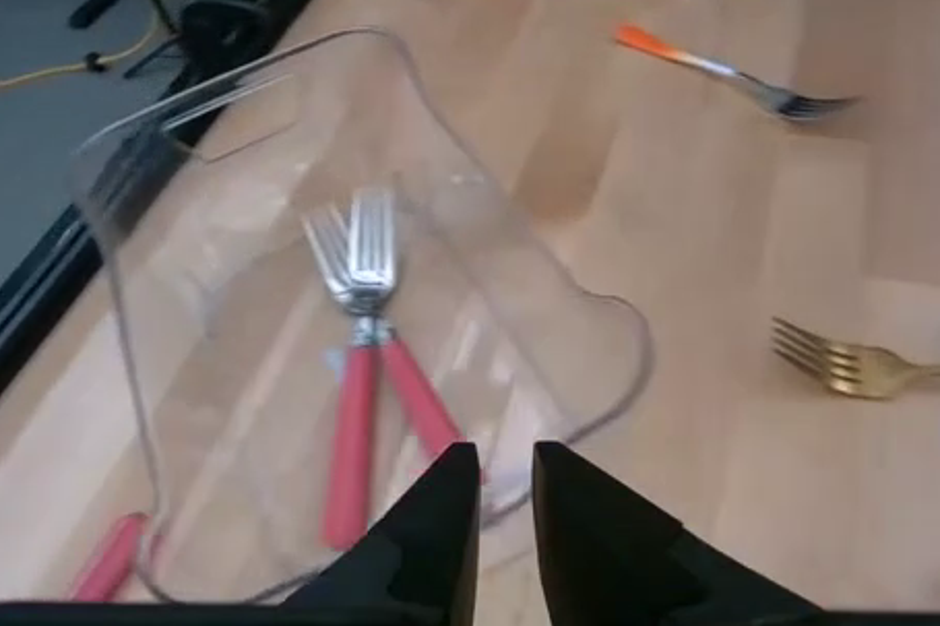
how much further does the gripper need to advance to be level with the gold fork at (862, 372)
7.0 inches.
What's the camera's distance to the orange-handled fork at (798, 108)?
15.6 inches.
Determine, in the wrist camera frame, whether the TCP must shift up or down to point straight at the orange-handled fork at (798, 108).
Up.
what sideways move puts the gripper in line with the gold fork at (862, 372)?
6.9 inches to the right.
